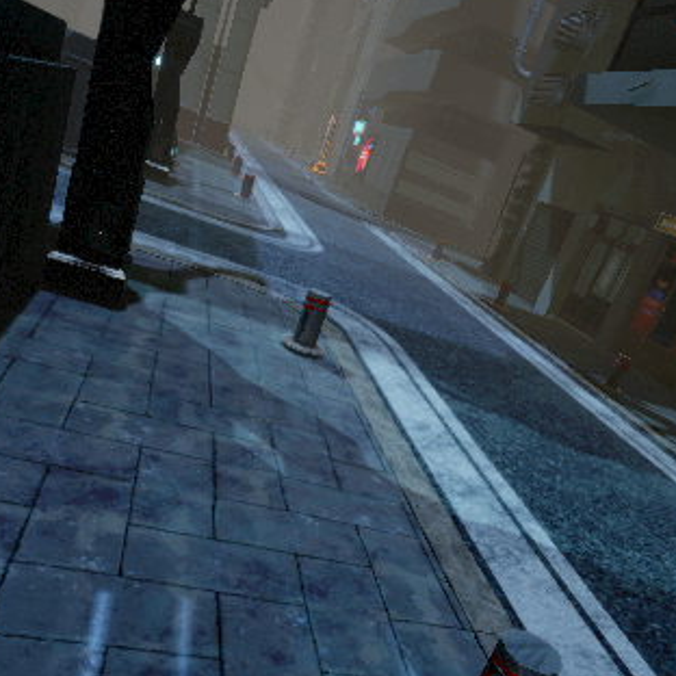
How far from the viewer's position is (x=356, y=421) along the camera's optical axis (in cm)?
564

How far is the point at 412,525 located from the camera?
420cm

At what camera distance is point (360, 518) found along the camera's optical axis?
406 cm

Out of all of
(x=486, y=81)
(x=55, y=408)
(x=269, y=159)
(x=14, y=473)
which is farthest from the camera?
(x=269, y=159)

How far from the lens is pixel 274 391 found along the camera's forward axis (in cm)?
566

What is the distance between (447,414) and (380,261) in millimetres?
9677

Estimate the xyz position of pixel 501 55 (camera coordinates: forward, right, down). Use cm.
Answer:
(2958, 665, -1097)

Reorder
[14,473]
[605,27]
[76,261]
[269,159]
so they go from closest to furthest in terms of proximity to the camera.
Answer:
[14,473] → [76,261] → [605,27] → [269,159]

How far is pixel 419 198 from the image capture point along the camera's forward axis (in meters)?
30.2

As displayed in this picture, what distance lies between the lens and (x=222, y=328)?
683 cm

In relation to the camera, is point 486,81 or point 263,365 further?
point 486,81

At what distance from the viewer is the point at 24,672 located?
2.24m

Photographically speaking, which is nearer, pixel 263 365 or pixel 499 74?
pixel 263 365

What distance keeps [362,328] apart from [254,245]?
11.8 feet

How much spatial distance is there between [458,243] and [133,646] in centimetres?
2953

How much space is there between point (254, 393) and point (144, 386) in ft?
2.99

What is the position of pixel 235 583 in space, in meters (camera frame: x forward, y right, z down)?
(3.06, -0.47, 1.13)

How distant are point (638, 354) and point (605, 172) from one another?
5.14 metres

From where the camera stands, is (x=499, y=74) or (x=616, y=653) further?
(x=499, y=74)

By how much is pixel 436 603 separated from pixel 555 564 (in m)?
1.30

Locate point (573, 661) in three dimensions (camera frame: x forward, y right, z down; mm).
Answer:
(3325, 1231, 1698)

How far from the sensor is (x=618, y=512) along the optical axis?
5.72 meters

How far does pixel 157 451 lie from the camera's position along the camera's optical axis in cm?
403
